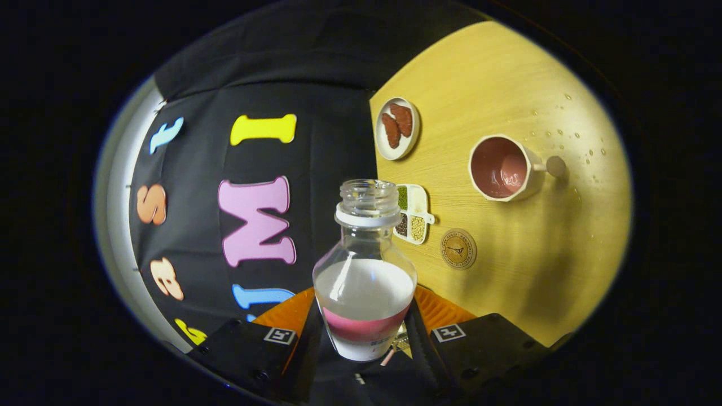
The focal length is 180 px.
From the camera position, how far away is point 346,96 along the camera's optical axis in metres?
0.744

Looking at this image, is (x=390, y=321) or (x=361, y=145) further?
(x=361, y=145)

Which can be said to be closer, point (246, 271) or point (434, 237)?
point (434, 237)

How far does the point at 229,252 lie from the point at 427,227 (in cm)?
68.8

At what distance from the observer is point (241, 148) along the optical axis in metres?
0.579

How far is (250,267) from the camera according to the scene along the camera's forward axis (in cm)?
56.7

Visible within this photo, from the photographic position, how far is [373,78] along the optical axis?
0.704m

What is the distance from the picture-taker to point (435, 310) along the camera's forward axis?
0.301 feet

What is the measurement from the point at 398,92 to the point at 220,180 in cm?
73.4

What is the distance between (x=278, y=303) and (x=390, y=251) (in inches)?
28.30

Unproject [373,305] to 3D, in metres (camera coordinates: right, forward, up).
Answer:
(0.004, 0.085, -0.057)

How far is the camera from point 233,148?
22.38 inches

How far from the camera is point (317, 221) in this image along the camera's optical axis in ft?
2.158

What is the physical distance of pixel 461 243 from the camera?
31.9 cm

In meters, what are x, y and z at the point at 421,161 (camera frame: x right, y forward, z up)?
(0.136, 0.424, 0.137)

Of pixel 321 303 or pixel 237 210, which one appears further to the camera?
pixel 237 210

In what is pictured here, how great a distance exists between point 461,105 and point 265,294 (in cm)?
90.0
